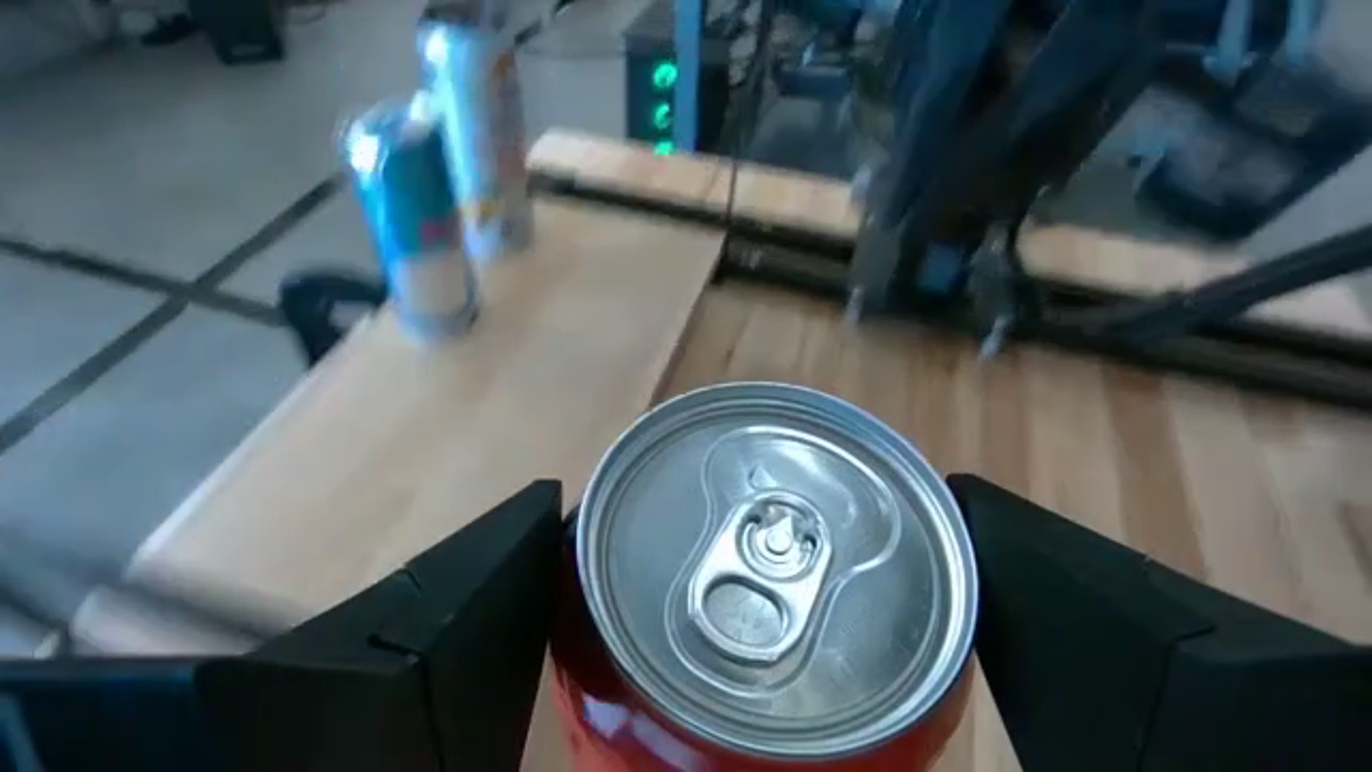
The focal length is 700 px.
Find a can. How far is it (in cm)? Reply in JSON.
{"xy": [393, 138], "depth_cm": 34.8}
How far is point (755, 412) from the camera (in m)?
0.10
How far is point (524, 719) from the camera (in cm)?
8.5
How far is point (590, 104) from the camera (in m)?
2.49
